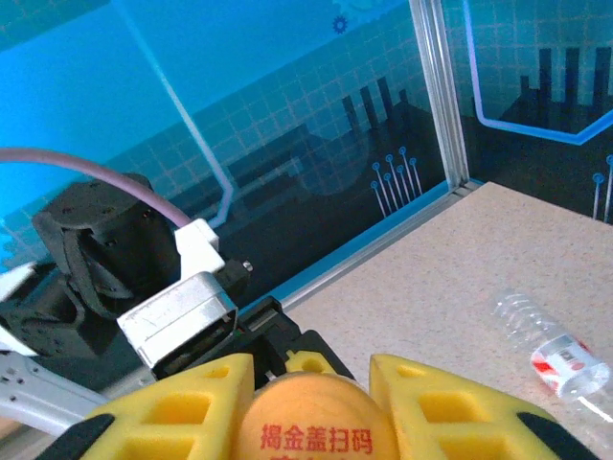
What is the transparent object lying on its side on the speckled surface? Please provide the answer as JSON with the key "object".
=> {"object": "plastic bottle"}
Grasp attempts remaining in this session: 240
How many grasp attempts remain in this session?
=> 240 grasp attempts
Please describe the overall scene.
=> A robotic gripper with yellow fingers holds an object with an orange top above a light, speckled surface. A clear plastic bottle lies on its side on that surface. Blue panels decorated with circuit-like graphics and joined by a metal post stand behind it.
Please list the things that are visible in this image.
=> The image shows yellow gripper fingers, an orange cap with red Chinese characters, a clear plastic bottle, a black and silver mechanism with a cable, a speckled light surface, and blue patterned panels.
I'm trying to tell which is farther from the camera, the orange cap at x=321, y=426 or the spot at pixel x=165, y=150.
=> spot at pixel x=165, y=150
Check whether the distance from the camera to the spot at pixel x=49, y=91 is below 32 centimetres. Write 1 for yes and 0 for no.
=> 0
